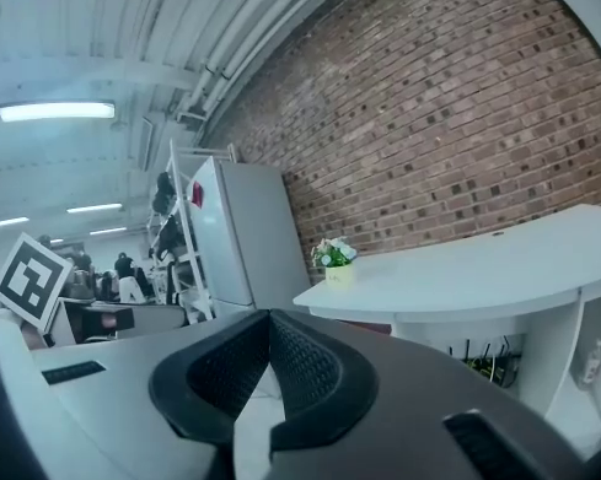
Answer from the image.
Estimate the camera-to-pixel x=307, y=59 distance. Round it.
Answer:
37 in
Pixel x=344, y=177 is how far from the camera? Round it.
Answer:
41 in
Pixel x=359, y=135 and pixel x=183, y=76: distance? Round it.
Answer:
68 in
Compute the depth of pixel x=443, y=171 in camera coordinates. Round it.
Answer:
29 in
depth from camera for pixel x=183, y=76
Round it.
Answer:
45 in
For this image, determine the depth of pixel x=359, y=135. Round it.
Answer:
37 in
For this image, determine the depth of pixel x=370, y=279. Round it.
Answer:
28 in
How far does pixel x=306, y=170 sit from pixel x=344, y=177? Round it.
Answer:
11 in
